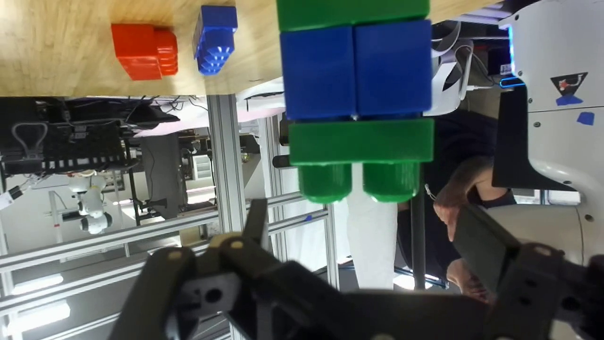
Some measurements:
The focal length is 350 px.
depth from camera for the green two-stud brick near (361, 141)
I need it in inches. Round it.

~6 inches

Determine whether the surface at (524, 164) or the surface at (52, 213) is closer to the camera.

the surface at (524, 164)

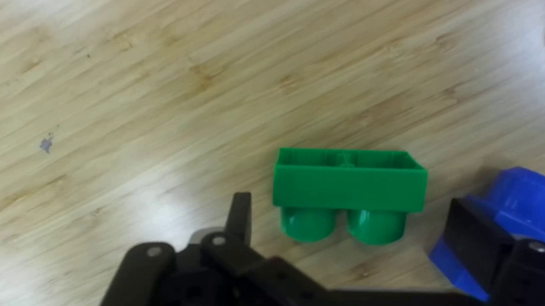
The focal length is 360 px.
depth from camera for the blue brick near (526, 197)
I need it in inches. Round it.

~6 inches

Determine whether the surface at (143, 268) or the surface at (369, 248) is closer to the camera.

the surface at (143, 268)

